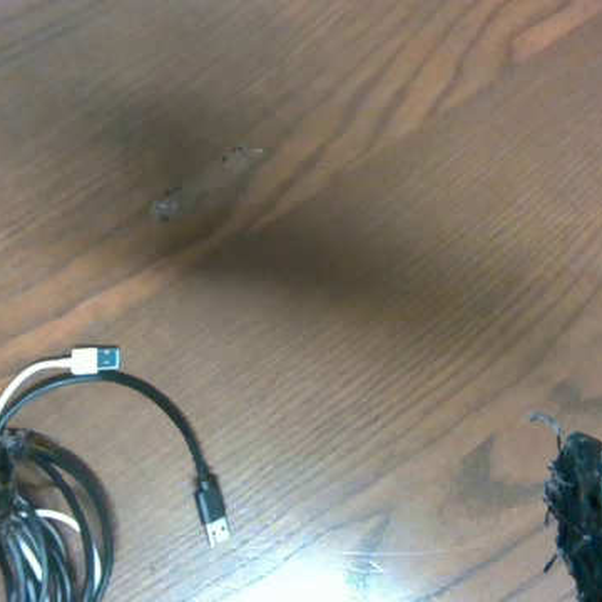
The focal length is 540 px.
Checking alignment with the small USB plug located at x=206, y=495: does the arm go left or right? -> left
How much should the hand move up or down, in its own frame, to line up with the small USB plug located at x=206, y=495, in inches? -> 6.1 down
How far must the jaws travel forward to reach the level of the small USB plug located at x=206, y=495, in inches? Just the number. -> 6.2
